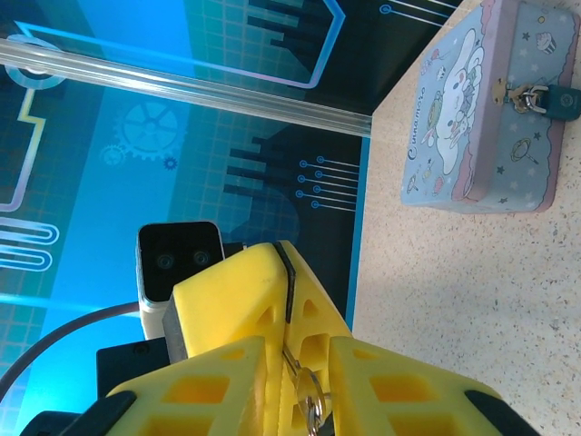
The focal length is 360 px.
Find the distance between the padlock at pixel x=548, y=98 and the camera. 0.274 m.
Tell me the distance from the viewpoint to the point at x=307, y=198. 0.820 m.
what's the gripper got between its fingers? a small shiny metal object
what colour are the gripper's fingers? the gripper's fingers are yellow.
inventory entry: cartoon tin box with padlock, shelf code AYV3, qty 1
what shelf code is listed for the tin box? AYV3
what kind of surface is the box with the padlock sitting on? a pale speckled surface
